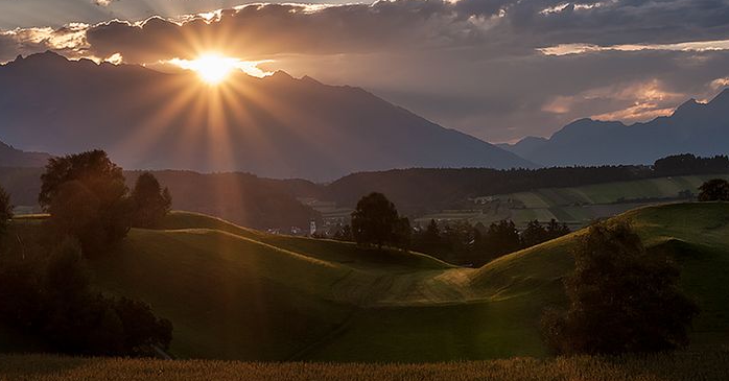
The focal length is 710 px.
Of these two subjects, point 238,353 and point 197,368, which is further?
point 238,353

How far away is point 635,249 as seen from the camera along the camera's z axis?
4073 cm

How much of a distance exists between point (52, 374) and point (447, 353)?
42.9 meters

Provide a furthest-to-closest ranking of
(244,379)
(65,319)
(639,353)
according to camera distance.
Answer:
(65,319) → (639,353) → (244,379)

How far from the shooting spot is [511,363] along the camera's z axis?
2990cm

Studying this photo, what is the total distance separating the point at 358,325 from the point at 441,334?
994 centimetres

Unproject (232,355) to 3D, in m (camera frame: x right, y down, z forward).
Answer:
(-12.63, 15.78, 67.19)

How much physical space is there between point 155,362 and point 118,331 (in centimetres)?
2330

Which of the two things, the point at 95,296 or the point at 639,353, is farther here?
the point at 95,296

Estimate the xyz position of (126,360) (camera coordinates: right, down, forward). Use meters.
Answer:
(-11.94, 8.56, 35.31)

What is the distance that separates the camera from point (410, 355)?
2639 inches

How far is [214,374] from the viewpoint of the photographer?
2946cm

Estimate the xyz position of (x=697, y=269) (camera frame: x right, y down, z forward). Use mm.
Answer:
(35363, 8447, 75088)

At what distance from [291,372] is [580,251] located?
1995 cm

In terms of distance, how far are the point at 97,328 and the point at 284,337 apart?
79.4ft

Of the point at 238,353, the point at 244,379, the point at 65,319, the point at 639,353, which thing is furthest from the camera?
the point at 238,353

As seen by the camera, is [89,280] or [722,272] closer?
[89,280]

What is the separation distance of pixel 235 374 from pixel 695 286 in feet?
188

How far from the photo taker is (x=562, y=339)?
4177 centimetres

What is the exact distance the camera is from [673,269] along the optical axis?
128ft

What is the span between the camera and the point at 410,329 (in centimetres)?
7529

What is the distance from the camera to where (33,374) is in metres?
29.9

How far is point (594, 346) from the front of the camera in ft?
129
